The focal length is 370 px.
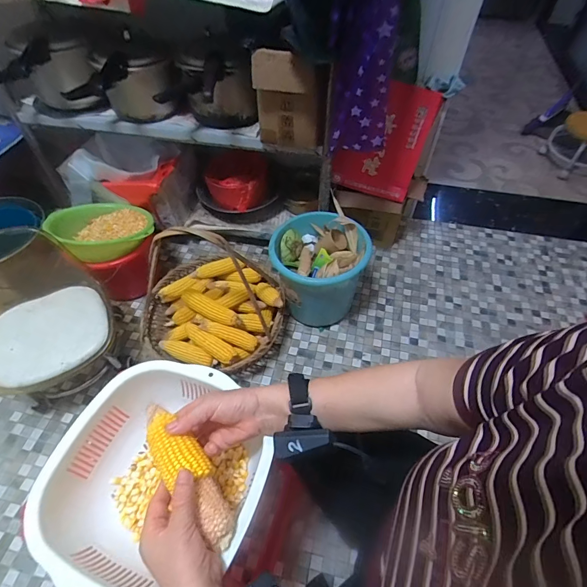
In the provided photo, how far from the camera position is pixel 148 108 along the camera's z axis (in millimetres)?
1066

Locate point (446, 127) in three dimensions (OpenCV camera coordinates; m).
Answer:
(0.745, -0.807, 1.770)

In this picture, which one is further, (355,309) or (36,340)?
(355,309)

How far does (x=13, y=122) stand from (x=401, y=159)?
126.9 centimetres

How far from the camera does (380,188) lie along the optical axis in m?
1.22

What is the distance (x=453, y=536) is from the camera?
10.44 inches

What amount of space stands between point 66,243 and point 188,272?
361 millimetres

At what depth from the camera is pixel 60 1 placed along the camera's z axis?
0.82 m

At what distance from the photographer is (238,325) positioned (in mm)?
1069

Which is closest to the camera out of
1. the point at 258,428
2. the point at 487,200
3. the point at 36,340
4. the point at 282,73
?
the point at 258,428

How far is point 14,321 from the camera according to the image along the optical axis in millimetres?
991

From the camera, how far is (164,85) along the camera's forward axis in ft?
3.29

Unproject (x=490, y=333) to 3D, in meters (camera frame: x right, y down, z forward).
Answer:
(0.629, 0.127, 1.164)

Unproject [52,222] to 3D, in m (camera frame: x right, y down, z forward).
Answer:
(-0.720, -0.212, 1.097)

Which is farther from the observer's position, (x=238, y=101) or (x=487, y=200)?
(x=487, y=200)

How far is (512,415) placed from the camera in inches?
11.02

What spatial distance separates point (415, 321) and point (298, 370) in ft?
1.39

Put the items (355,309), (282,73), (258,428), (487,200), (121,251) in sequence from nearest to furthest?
(258,428) → (282,73) → (121,251) → (355,309) → (487,200)

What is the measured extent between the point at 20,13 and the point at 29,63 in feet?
0.50

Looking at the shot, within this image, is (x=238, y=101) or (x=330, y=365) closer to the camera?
(x=238, y=101)

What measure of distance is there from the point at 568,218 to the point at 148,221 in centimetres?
161.4

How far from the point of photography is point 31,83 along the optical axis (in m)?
1.08

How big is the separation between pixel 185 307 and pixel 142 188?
0.41 m
